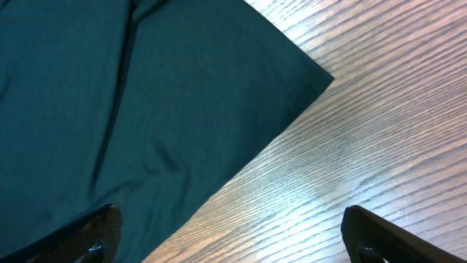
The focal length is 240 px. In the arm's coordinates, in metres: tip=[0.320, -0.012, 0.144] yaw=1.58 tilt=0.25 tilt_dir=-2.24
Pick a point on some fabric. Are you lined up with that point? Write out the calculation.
Fabric: at (155, 87)
Spot straight below the gripper: (262, 125)
Gap right in the image ≈ -0.117 m
Gap up in the image ≈ 0.036 m
Image right, in the arm's axes = (cos(yaw), sin(yaw)) = (cos(1.58), sin(1.58)) = (-0.009, 1.000)
Image up, in the arm's axes = (-sin(yaw), cos(yaw)) = (-1.000, -0.009)
Move = gap right · image right + gap up · image up = -0.117 · (-0.009, 1.000) + 0.036 · (-1.000, -0.009) = (-0.035, -0.117) m
Goal = tip + move = (0.320, -0.012) + (-0.035, -0.117) = (0.285, -0.129) m
Length of the move = √((-0.035)² + (-0.117)²) = 0.122 m
Lined up (within 0.02 m)? 0.122 ≥ 0.02, so no
